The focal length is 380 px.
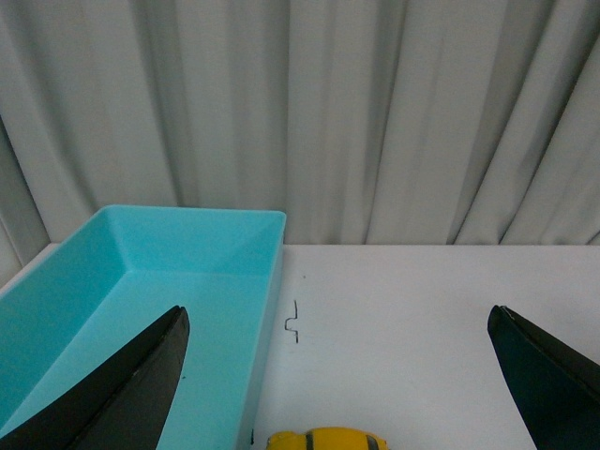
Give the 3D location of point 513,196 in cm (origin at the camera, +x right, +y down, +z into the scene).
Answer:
(31.9, -5.1, 55.5)

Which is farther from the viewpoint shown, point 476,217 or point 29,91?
point 476,217

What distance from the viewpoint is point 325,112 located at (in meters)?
0.467

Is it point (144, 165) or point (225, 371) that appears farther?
point (144, 165)

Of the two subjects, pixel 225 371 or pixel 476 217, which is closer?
pixel 225 371

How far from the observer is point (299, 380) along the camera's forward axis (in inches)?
15.08

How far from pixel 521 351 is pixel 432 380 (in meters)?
0.334

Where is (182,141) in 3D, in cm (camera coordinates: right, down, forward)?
(-15.6, -11.9, 49.6)

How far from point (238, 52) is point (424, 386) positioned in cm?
41.4

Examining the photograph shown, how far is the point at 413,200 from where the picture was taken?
1.783 feet

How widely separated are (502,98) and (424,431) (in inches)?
16.05

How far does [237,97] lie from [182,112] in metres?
0.077

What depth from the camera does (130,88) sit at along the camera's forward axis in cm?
44.0

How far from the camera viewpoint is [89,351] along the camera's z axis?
16.09 inches

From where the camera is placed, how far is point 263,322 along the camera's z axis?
31.6cm

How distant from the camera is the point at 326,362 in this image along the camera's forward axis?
402mm

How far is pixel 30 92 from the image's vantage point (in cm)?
44.6

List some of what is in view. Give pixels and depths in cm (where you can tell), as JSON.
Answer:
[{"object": "yellow beetle toy", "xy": [322, 439]}, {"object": "teal bin", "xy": [271, 280], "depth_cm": 36.7}]
